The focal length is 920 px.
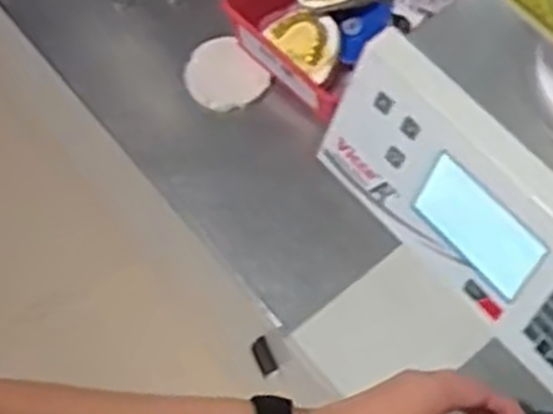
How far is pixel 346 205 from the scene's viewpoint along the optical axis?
81.9cm

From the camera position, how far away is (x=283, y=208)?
2.757 ft

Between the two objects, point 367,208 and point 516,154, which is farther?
point 367,208

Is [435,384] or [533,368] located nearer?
[435,384]

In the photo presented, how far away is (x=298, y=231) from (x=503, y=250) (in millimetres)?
201

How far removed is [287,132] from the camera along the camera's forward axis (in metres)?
0.86

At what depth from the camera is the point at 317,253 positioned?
31.92 inches

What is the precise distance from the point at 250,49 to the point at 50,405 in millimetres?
444

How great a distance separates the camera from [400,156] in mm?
750

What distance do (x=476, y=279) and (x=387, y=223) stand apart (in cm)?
9.9

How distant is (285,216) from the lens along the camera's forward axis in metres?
0.84

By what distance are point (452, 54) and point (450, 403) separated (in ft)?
1.04

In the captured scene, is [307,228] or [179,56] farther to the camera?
[179,56]

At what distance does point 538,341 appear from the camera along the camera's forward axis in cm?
69.5

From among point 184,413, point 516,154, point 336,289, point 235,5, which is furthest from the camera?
point 235,5

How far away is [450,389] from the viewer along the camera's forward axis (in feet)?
1.94

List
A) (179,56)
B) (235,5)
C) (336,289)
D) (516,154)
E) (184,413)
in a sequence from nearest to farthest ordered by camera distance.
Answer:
(184,413) < (516,154) < (336,289) < (235,5) < (179,56)

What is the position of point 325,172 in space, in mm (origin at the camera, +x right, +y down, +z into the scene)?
(44, -31, 834)

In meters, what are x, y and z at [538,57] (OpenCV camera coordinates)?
(0.202, -0.116, 0.693)

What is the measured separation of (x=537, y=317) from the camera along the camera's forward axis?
2.257 ft

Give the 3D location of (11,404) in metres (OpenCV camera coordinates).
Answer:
(-0.139, 0.106, 0.520)

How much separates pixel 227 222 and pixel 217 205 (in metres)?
0.02
